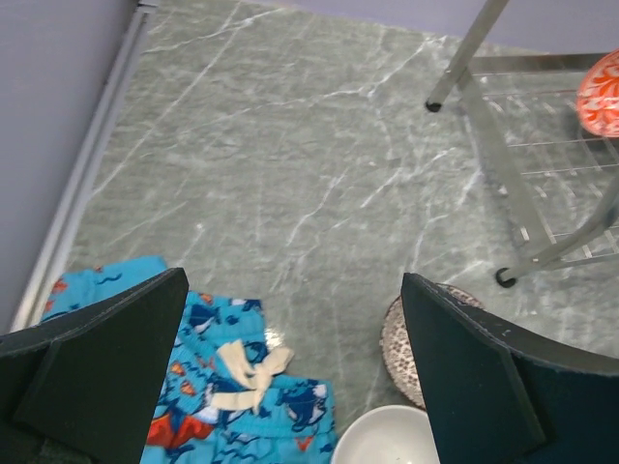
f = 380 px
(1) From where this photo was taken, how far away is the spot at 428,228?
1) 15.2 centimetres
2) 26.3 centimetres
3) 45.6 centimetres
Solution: 3) 45.6 centimetres
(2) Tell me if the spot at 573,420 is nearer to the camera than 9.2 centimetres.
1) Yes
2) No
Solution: 1) Yes
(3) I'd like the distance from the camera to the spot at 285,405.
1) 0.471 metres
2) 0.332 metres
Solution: 2) 0.332 metres
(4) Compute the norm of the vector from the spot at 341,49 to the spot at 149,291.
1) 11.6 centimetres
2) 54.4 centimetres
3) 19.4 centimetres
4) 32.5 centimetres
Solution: 2) 54.4 centimetres
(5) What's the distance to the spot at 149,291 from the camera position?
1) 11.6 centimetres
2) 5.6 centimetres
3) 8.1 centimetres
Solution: 1) 11.6 centimetres
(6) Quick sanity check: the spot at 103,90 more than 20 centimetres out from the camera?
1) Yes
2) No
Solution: 1) Yes
